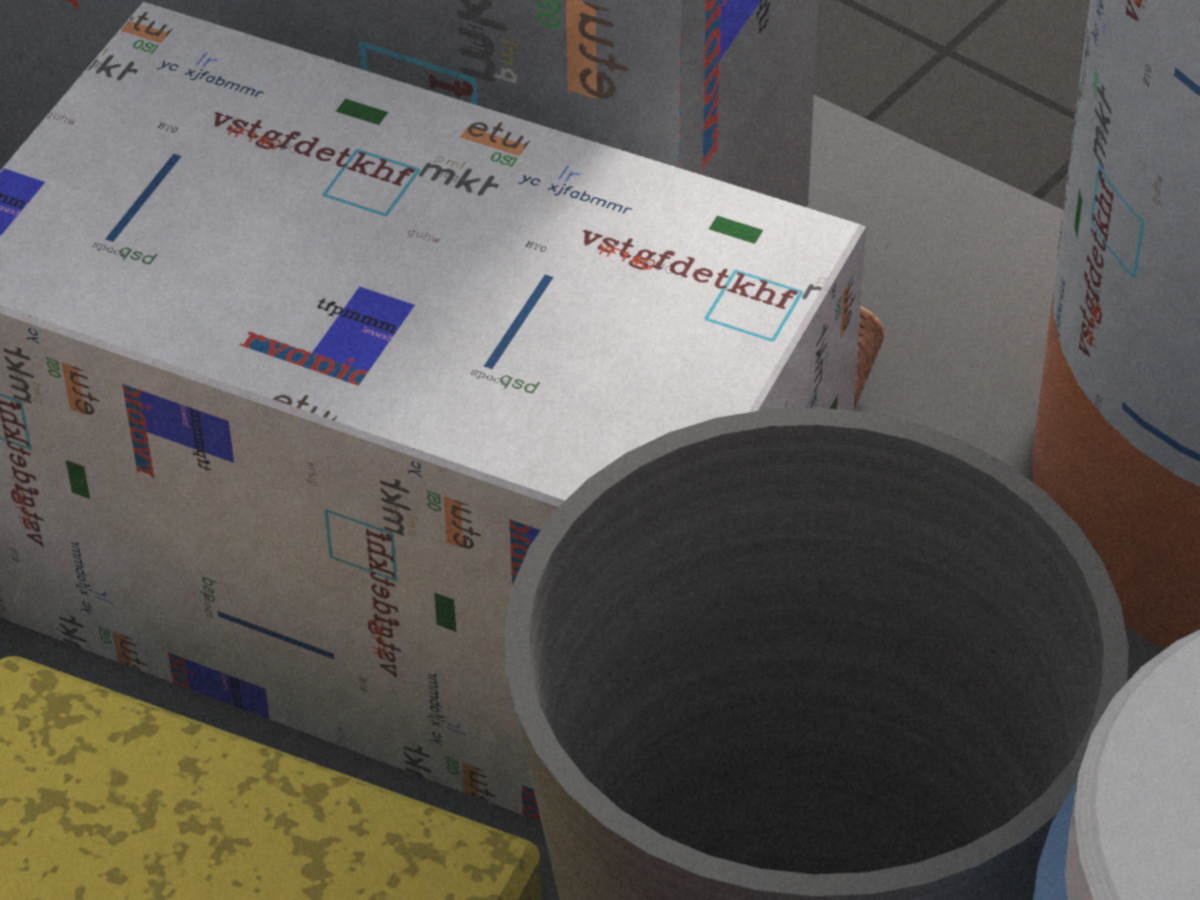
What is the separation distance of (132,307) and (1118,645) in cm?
15.6

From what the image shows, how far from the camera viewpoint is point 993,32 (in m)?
0.64

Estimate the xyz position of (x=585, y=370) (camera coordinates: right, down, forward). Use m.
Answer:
(-0.002, -0.011, 0.470)

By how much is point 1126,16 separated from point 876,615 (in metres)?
0.09

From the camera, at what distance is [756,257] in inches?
19.09

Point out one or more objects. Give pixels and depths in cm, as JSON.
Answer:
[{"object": "box", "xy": [356, 374], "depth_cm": 47.0}]

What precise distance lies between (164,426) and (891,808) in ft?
0.39

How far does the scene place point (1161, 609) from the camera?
0.53 m

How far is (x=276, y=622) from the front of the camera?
505mm

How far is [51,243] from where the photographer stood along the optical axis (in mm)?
488

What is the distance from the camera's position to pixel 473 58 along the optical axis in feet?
1.74

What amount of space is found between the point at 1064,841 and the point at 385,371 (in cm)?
14.0

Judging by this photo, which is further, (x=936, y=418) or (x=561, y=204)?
(x=936, y=418)

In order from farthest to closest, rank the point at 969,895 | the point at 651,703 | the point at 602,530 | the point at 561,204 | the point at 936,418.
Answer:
the point at 936,418, the point at 561,204, the point at 651,703, the point at 602,530, the point at 969,895

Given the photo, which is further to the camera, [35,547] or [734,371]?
[35,547]

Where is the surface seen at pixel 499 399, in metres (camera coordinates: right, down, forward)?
(-0.014, -0.007, 0.466)

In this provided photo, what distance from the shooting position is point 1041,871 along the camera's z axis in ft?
1.21

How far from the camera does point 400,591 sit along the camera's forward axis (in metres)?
0.48
